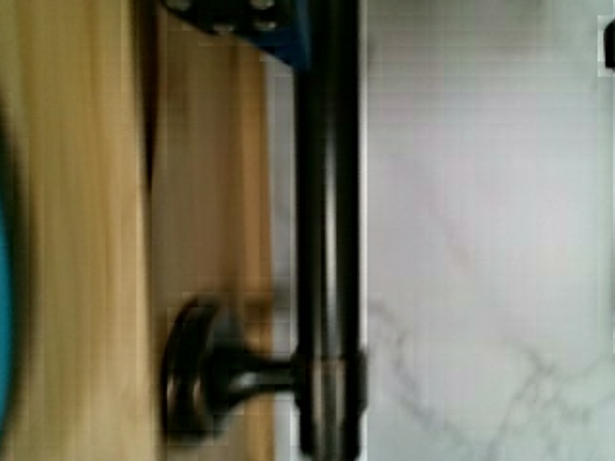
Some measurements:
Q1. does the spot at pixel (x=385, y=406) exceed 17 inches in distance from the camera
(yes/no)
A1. no

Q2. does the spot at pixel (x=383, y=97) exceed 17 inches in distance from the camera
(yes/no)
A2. no

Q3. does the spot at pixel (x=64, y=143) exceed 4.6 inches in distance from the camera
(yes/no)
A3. yes

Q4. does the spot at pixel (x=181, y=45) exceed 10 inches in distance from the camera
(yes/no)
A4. no

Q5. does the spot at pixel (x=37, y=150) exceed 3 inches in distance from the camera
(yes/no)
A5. yes

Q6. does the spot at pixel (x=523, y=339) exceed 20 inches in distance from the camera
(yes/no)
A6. no

